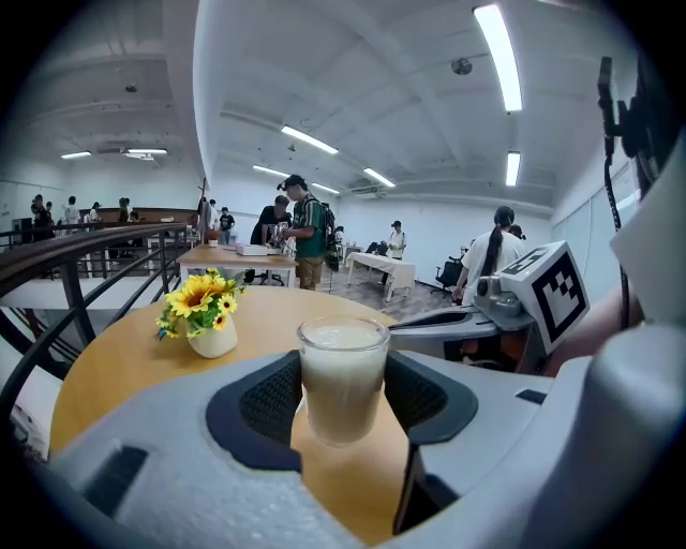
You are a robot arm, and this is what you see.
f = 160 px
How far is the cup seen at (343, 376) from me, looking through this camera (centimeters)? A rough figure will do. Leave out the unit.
7
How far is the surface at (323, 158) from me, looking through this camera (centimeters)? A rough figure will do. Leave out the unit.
441
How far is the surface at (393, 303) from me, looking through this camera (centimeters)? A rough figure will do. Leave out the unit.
300
